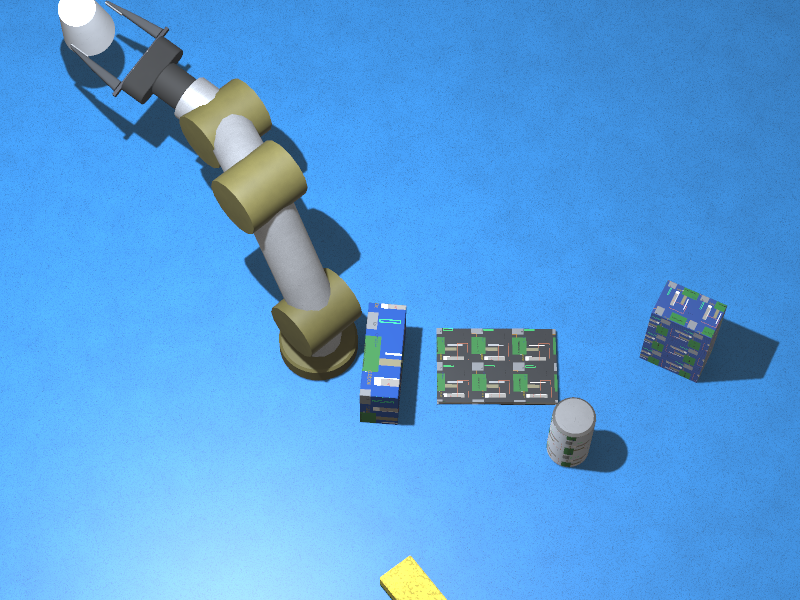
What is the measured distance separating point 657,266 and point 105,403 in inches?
36.25

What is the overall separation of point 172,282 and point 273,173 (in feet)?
1.427

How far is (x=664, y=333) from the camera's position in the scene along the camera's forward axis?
2898 millimetres

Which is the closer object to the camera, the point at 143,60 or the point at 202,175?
the point at 143,60

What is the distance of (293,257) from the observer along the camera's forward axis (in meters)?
2.785

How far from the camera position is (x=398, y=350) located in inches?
113.93

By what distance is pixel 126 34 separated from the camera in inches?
129.58

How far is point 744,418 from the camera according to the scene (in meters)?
2.954

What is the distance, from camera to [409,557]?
2809 millimetres

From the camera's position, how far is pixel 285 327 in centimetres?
289.6

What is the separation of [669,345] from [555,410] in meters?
0.230

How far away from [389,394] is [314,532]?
9.41 inches

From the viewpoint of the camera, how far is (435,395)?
2.968 m

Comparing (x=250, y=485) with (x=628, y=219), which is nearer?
(x=250, y=485)

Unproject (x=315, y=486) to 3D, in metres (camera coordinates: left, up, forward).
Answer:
(0.130, -0.287, 2.894)

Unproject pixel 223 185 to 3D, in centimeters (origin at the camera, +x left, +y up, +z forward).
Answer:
(25.3, 16.4, 268.9)

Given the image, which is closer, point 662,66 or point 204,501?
point 204,501
